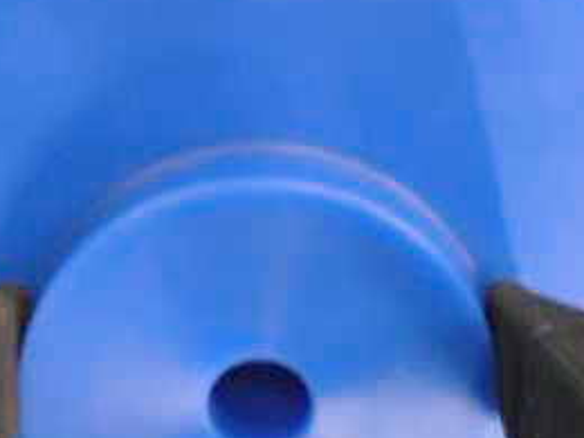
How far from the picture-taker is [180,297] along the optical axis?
152 millimetres

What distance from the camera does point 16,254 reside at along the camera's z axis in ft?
0.526

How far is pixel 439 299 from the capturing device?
0.497 feet

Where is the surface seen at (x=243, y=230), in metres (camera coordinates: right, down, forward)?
(-0.005, 0.001, 0.149)

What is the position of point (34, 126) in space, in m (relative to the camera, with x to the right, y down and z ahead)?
(-0.028, -0.010, 0.157)

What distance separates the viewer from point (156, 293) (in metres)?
0.152

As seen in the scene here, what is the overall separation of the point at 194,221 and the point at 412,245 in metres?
0.023

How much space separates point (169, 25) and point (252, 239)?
0.025 meters

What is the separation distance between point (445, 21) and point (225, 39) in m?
0.024

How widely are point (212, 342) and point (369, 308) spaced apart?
1.7cm

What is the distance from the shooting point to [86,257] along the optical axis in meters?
0.150

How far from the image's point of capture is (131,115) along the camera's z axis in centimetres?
15.7

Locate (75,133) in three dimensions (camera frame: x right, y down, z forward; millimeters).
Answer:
(-24, -9, 157)

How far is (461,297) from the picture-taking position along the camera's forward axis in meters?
0.151

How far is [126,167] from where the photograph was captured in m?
0.158

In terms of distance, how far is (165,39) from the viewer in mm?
155

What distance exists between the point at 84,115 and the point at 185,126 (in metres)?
0.011
